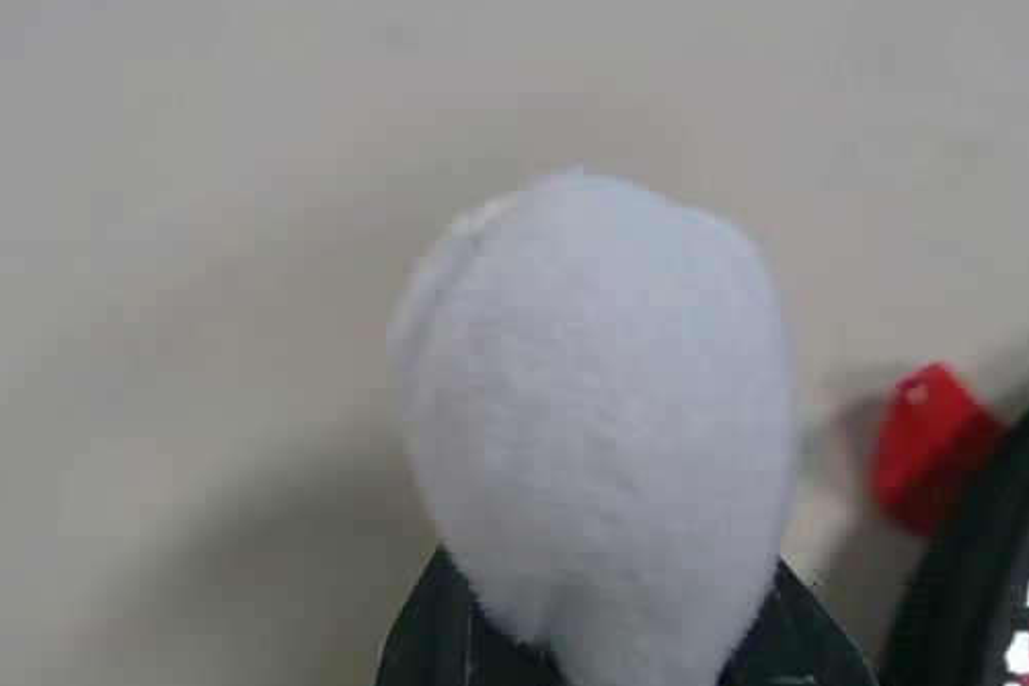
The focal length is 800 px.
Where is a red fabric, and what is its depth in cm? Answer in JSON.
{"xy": [939, 432], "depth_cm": 13.3}
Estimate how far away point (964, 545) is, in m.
0.116
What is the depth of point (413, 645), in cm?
6.6
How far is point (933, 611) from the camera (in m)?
0.113
